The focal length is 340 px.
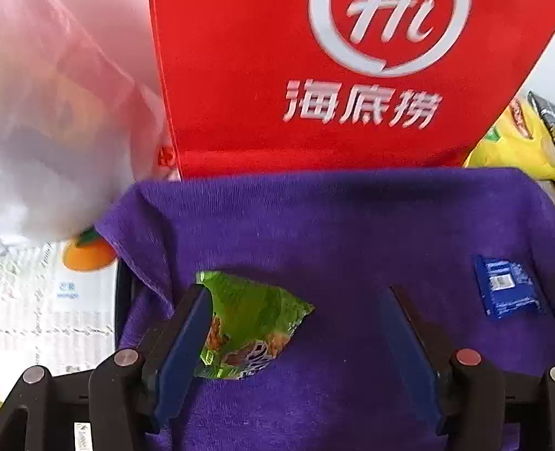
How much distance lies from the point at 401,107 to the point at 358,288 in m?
0.118

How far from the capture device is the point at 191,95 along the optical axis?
0.530 ft

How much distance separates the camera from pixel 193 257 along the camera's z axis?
0.701 ft

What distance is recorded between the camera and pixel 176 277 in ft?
0.667

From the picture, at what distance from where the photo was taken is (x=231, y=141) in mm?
196

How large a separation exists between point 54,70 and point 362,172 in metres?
0.201

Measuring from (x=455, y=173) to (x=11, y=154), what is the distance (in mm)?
291

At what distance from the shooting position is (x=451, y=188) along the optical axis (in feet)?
0.797

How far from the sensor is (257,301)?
171 mm

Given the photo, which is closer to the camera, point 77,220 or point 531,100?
point 77,220

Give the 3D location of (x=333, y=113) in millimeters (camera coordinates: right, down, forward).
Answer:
(32, -64, 184)

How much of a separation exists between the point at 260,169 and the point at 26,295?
0.191 m

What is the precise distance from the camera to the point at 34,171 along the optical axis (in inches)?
5.55

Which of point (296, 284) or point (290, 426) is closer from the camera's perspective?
point (290, 426)

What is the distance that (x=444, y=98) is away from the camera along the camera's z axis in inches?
6.92

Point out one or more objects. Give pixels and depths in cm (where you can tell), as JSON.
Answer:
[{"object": "bench", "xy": [2, 307]}, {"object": "green packet", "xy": [248, 323]}, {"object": "purple cloth", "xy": [330, 236], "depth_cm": 23.1}]

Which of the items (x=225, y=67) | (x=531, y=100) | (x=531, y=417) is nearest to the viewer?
(x=531, y=417)

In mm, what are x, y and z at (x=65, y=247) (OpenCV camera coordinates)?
(-153, 18, 208)
